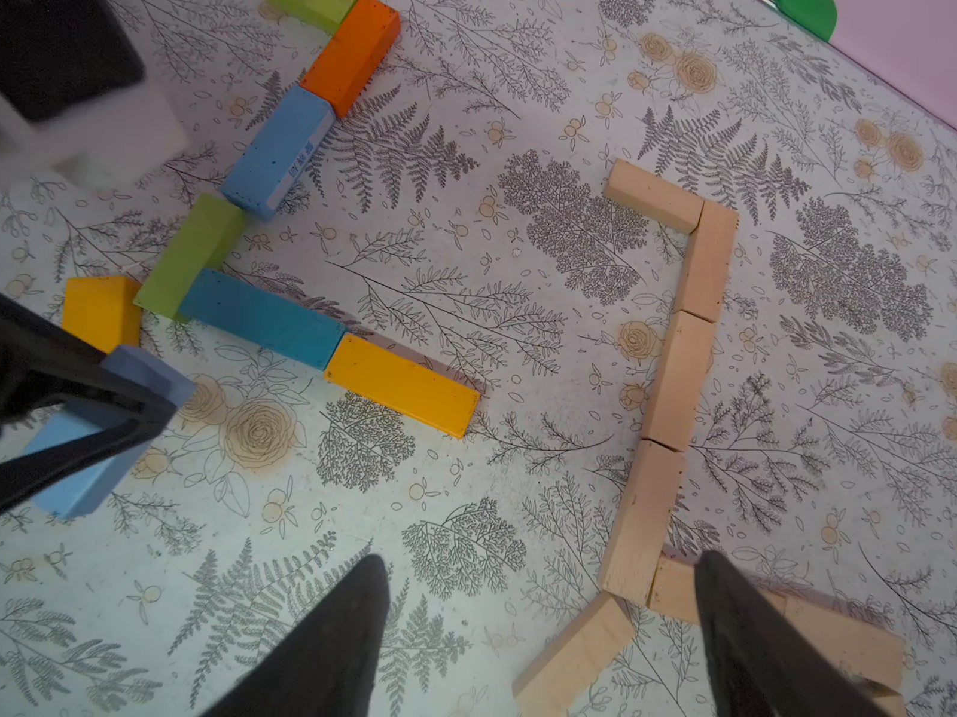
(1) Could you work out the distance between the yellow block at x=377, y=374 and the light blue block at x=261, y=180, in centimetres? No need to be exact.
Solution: about 14cm
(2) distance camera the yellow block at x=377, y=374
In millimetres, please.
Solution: about 247mm
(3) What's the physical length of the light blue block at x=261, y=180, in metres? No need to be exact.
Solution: about 0.09m
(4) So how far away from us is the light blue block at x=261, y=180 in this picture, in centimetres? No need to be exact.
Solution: about 26cm
